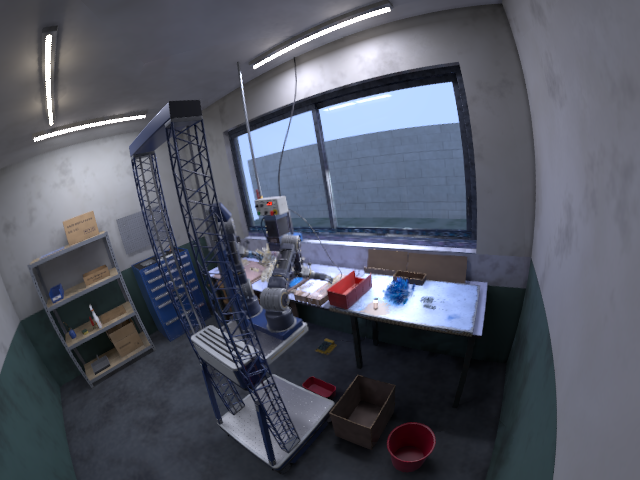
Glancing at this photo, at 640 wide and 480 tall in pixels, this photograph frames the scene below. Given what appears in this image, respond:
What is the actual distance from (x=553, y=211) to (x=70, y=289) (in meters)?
4.033

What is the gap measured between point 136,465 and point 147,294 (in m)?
1.891

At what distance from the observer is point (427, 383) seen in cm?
167.6

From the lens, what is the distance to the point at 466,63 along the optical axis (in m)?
1.152

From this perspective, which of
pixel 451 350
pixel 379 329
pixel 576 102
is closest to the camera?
pixel 576 102

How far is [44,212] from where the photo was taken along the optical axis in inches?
66.86

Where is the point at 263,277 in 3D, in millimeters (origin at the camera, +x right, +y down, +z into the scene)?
(-483, 320, 2176)

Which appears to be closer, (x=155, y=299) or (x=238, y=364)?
(x=238, y=364)

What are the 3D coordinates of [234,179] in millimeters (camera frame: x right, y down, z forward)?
(-967, -685, 2788)

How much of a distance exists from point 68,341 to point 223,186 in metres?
2.618

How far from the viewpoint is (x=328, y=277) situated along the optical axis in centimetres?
175.6

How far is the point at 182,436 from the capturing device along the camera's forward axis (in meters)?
1.403

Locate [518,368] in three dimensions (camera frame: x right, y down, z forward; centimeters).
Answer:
(119.4, 77.3, 111.2)

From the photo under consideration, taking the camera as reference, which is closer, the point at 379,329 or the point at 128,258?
the point at 379,329

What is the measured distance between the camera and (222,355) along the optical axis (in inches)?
42.21

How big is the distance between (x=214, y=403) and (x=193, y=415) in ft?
1.931

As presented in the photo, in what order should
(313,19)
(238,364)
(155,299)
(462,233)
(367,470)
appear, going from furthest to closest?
(155,299)
(462,233)
(313,19)
(367,470)
(238,364)

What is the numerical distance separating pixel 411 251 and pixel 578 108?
1491 mm

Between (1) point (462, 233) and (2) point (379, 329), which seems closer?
(1) point (462, 233)

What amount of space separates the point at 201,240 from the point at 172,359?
1.756 meters

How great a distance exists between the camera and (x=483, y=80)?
113.7cm

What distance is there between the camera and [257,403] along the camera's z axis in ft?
3.328

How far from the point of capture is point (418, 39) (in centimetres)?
124.8
